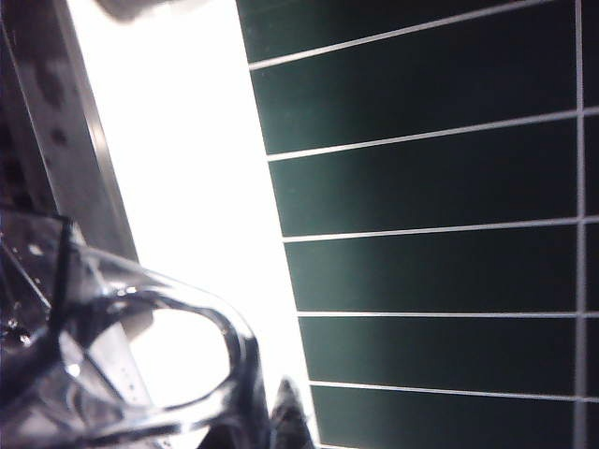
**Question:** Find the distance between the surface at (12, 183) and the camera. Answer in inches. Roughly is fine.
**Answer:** 10 inches.

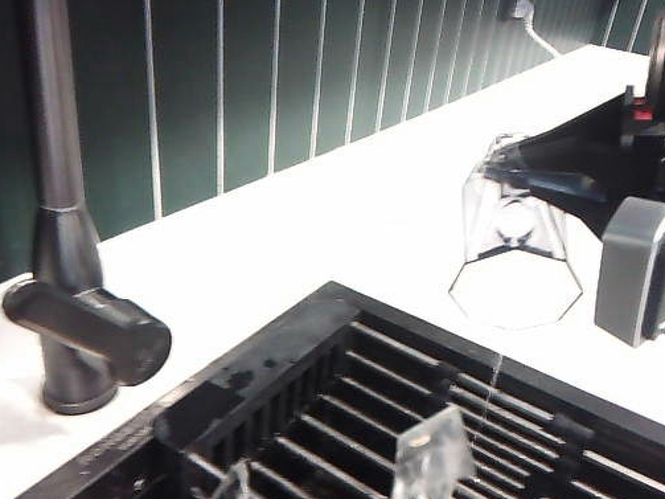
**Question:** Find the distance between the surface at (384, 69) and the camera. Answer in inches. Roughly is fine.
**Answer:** 31 inches.

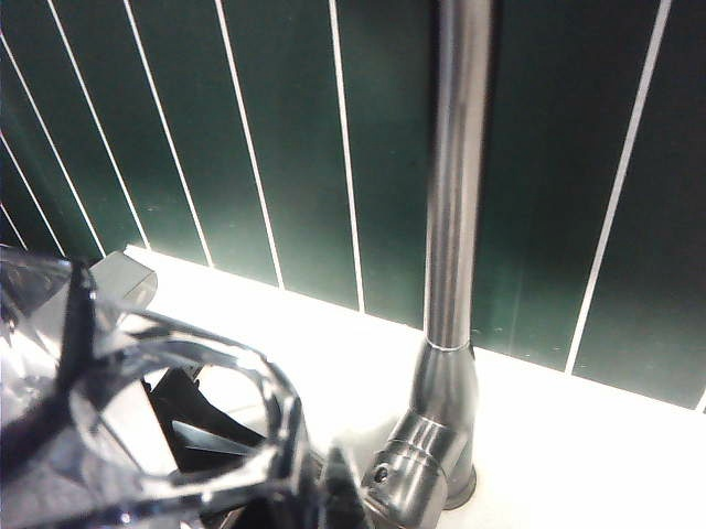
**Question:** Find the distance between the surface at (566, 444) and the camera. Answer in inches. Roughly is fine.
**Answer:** 14 inches.

